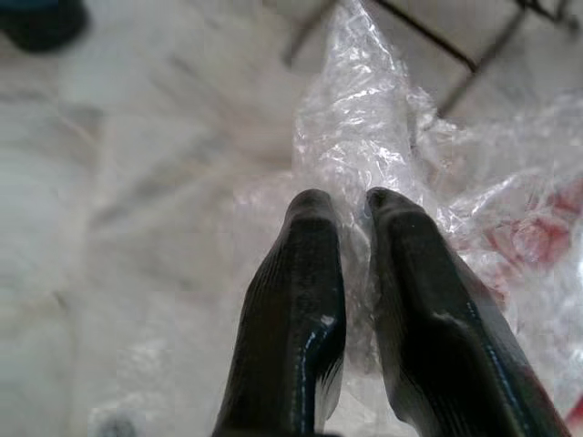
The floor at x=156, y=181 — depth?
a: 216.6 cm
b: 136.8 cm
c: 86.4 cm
c
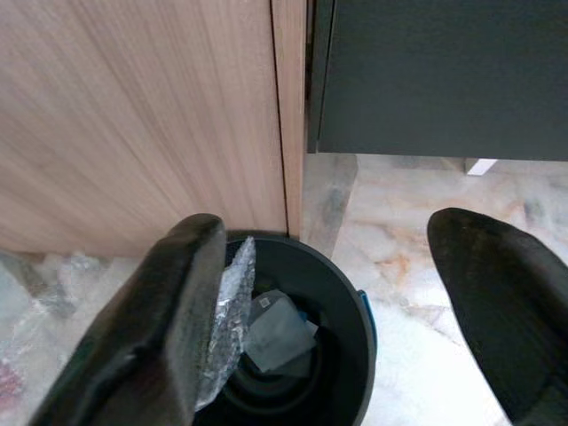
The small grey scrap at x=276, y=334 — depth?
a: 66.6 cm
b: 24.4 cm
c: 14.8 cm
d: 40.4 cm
a
